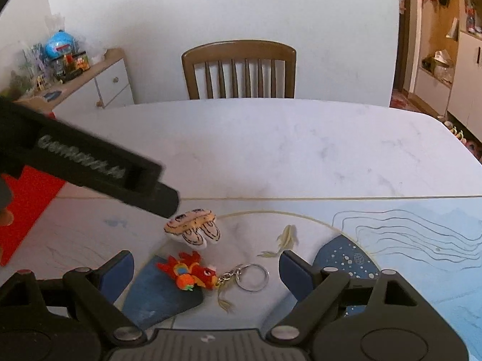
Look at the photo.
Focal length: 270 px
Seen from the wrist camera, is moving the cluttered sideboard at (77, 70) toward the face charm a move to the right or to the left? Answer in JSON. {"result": "right"}
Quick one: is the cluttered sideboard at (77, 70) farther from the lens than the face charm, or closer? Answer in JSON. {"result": "farther"}
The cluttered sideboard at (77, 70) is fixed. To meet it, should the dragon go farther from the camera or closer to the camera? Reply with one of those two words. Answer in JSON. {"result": "farther"}
